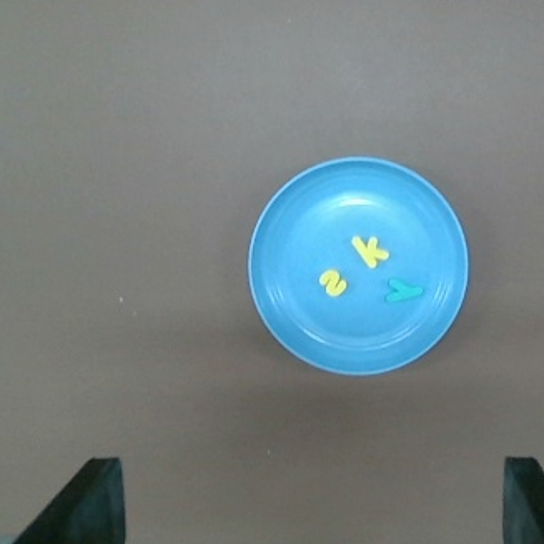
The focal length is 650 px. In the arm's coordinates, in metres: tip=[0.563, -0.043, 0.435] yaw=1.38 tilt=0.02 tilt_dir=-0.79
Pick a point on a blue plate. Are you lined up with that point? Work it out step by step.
Blue plate: pixel (360, 255)
Spot straight below the gripper: (350, 247)
Gap right in the image ≈ 0.008 m
Gap up in the image ≈ -0.008 m
Image right, in the arm's axes = (cos(yaw), sin(yaw)) = (cos(1.38), sin(1.38)) = (0.190, 0.982)
Image up, in the arm's axes = (-sin(yaw), cos(yaw)) = (-0.982, 0.190)
Move = gap right * image right + gap up * image up = 0.008 * (0.190, 0.982) + (-0.008) * (-0.982, 0.190) = (0.009, 0.006) m
New position = tip + move = (0.563, -0.043) + (0.009, 0.006) = (0.572, -0.037) m
Length of the move = sqrt(0.009^2 + 0.006^2) = 0.011 m
Lined up (within 0.02 m)? 0.011 < 0.02, so yes
